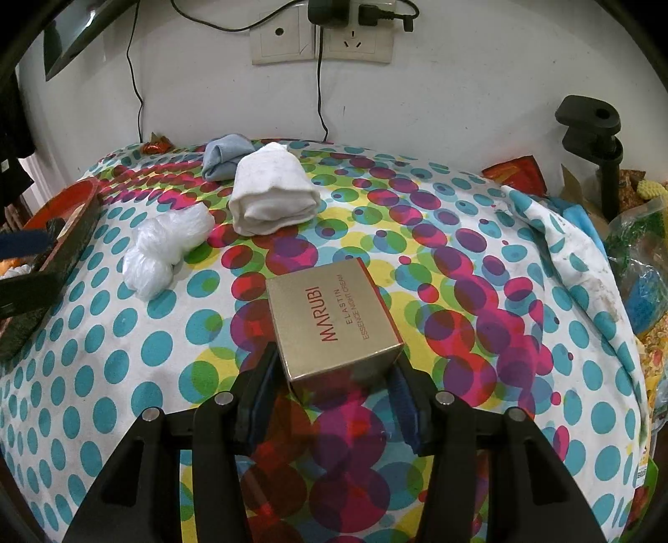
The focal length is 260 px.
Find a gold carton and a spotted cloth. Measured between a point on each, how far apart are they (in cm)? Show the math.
Gold carton: at (337, 334), depth ≈ 8.8 cm
Spotted cloth: at (504, 302), depth ≈ 14.6 cm
Offset across the image ≈ 11.4 cm
Depth offset = 14.6 − 8.8 = 5.8 cm
Total distance = √(offset across the image² + depth offset²) = √(11.4² + 5.8²) = 12.8 cm
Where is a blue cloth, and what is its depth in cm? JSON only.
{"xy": [223, 153], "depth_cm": 20.5}
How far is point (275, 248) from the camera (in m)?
0.177
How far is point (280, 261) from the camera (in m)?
0.170
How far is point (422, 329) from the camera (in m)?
0.137
